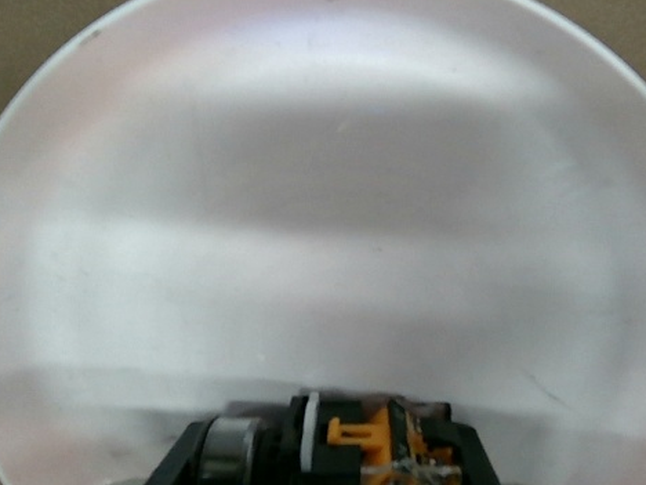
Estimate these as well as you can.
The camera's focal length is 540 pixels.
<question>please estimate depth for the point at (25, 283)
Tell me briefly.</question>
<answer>It's about 0.142 m away.</answer>
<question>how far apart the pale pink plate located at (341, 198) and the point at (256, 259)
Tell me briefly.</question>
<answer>Roughly 0.027 m.</answer>
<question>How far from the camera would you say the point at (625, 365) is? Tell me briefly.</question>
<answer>0.128 m or so.</answer>
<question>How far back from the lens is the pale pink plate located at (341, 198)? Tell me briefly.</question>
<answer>0.130 m or so.</answer>
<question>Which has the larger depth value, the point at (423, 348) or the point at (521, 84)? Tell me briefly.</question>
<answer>Looks like the point at (423, 348).</answer>
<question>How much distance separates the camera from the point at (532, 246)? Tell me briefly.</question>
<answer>0.126 m.</answer>
